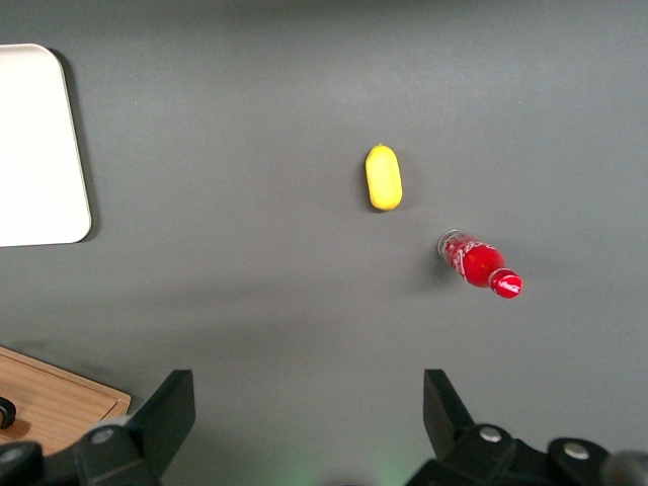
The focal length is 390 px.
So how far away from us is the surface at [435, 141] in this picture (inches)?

21.3

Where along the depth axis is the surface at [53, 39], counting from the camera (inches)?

19.9

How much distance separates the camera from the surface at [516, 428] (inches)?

25.2

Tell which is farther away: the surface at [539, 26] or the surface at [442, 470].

surface at [539, 26]

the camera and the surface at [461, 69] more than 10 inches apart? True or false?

true

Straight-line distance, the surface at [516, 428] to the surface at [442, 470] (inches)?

27.0

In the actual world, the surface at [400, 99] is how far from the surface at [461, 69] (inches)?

3.6

